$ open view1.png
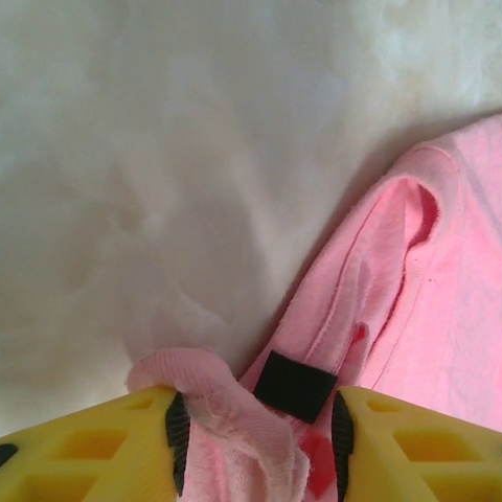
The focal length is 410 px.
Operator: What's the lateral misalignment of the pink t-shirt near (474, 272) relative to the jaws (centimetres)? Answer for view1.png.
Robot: right: 11.5
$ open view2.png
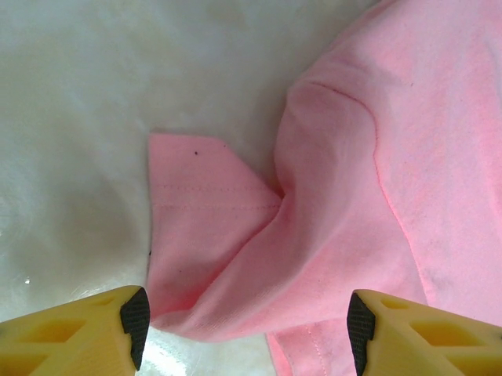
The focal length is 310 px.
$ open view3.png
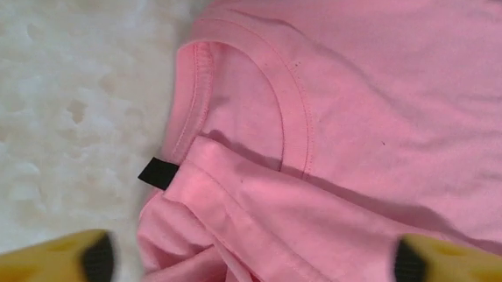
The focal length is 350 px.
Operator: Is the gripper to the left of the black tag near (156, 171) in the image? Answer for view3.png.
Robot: no
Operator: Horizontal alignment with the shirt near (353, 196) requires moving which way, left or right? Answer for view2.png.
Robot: right
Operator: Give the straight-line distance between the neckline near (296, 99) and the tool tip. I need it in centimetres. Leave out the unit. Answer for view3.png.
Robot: 14.4
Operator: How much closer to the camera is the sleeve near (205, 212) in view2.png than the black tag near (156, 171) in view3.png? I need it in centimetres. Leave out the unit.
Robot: 8.8
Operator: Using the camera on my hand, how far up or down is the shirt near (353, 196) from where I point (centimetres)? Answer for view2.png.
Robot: up: 1.2
